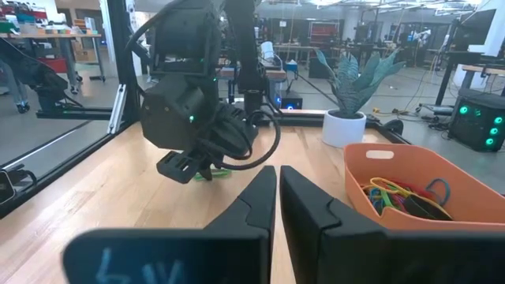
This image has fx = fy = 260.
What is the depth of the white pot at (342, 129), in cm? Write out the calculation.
Actual size: about 9.5 cm
Opposite edges: (322, 127), (363, 131)
Size in the image = sqrt((363 - 322)^2 + (131 - 127)^2) = 41 px
Distance from the camera = focal length * actual size / size in the image = 260 * 9.5 / 41 = 60.2 cm
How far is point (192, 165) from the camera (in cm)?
38.7
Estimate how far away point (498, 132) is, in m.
2.764
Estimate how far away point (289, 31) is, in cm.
353.3
